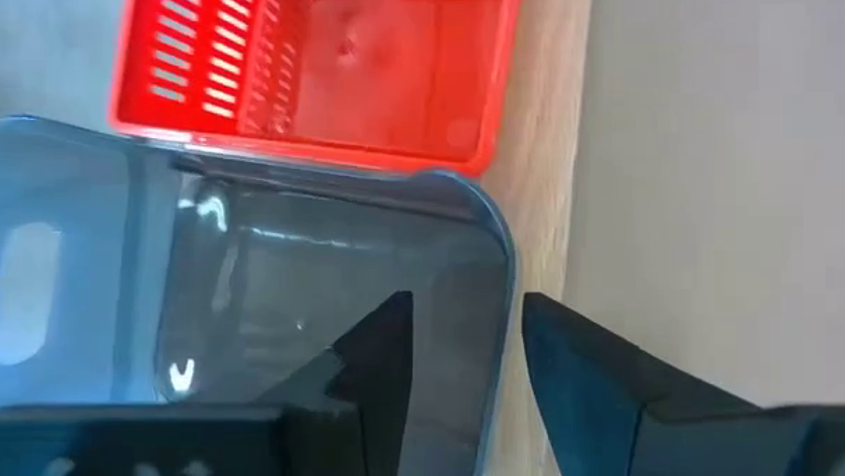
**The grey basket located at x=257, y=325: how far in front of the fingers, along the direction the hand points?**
0.127 meters from the fingertips.

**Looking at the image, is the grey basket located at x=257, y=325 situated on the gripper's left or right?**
Left for the grey basket located at x=257, y=325.

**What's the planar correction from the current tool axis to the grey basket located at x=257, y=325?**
Go 0.108 meters left and 0.083 meters down.

